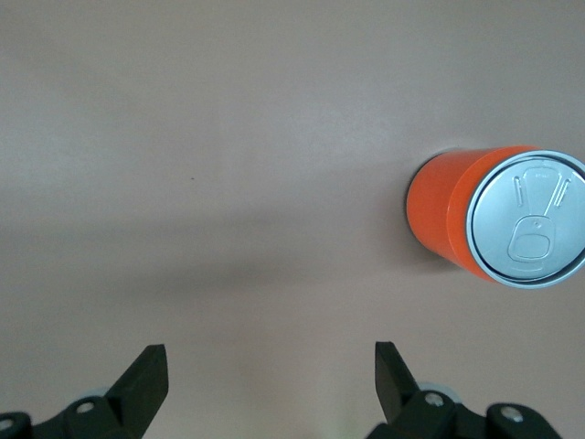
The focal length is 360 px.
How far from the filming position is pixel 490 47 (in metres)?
0.574

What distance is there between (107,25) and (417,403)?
2.255ft

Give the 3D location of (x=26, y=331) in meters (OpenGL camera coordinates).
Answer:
(-0.498, -0.205, -0.651)

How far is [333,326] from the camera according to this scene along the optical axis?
651 millimetres

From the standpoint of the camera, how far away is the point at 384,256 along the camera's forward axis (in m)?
0.630

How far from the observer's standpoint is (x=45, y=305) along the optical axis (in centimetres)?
64.3

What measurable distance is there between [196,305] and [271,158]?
298mm

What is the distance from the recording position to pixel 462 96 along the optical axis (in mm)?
587

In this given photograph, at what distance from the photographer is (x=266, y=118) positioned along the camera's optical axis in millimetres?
593

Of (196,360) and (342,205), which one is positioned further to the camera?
(196,360)

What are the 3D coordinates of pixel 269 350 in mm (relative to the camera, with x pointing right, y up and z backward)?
(-48, -242, -658)

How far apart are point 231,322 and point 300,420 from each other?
0.783 ft

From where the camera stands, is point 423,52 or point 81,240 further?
point 81,240

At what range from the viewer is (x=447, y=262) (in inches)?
24.86

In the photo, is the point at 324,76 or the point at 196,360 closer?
the point at 324,76

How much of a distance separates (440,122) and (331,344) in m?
0.438

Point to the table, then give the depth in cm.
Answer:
(271, 371), 66.5 cm

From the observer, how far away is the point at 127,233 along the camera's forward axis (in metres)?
0.624
